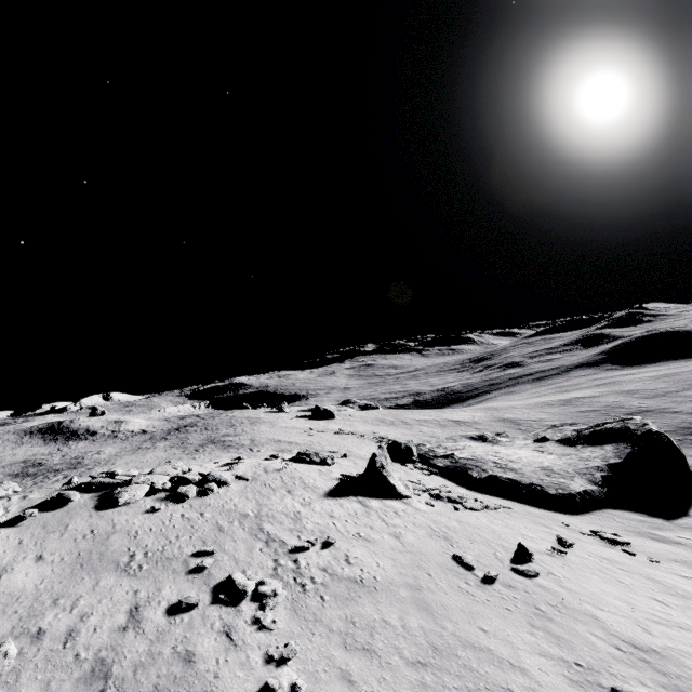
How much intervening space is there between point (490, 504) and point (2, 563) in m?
25.2

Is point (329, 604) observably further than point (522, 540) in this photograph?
No

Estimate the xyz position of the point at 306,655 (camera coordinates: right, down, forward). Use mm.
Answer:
(-1099, 8624, 9633)

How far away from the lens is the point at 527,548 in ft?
52.6

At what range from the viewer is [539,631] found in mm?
11148

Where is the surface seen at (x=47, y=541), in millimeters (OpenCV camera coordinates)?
(-11442, 7469, 13242)

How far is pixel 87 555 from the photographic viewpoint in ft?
42.0

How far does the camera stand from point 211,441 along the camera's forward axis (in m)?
45.2

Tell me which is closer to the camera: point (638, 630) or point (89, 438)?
point (638, 630)

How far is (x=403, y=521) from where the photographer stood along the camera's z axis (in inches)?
725

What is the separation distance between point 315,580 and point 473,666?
573cm

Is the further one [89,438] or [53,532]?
[89,438]

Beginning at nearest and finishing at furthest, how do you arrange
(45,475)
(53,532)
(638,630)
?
(638,630), (53,532), (45,475)

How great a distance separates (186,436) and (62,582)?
1795 inches

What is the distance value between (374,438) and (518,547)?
33.3 meters

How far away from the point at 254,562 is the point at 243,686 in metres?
5.02

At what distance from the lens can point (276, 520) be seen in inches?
667

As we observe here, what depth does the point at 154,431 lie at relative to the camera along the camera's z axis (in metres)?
68.3

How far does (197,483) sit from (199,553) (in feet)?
24.2

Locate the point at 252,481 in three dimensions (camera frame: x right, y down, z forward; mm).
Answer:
(-5795, 8408, 21438)

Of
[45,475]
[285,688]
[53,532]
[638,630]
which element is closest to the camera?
[285,688]

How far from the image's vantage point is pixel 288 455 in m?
32.3

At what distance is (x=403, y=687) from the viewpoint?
29.0 feet
